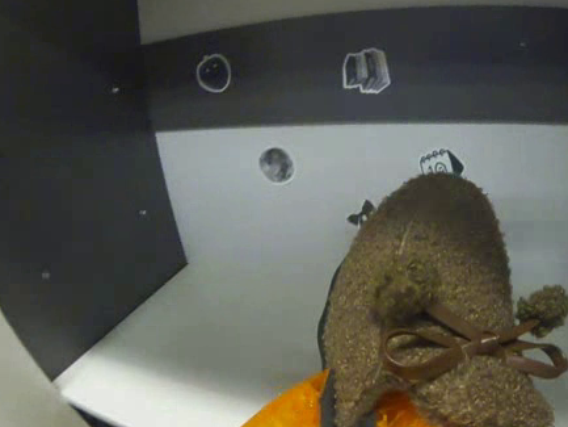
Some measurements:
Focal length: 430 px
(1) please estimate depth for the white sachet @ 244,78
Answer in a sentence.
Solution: No white sachet in view, so I can't say.
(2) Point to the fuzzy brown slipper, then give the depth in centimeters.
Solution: 440,309, 11.8 centimeters
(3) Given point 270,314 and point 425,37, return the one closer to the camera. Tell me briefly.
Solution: Point 425,37, it seems.
